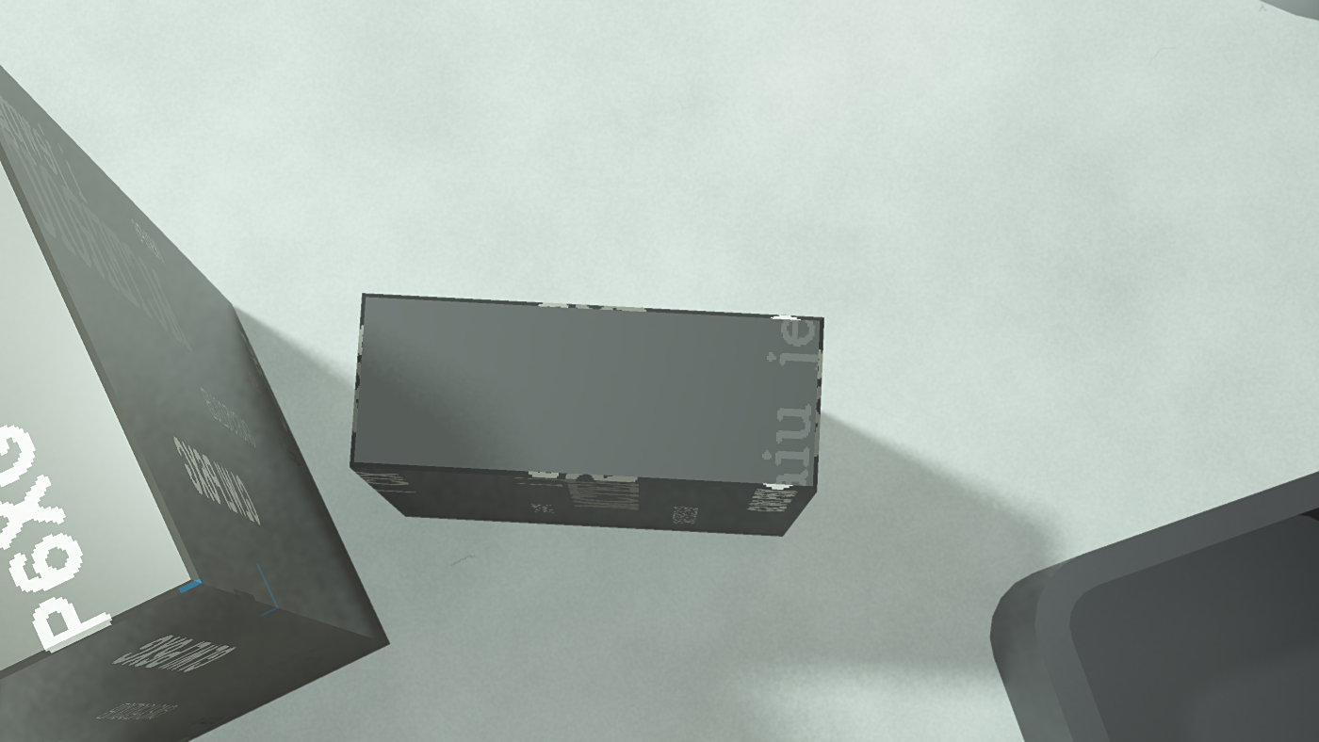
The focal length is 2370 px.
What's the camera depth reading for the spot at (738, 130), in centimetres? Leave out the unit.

48.2

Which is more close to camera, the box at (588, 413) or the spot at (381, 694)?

box at (588, 413)

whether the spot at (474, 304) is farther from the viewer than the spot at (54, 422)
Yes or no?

Yes.

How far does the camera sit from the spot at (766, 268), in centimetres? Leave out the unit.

47.8

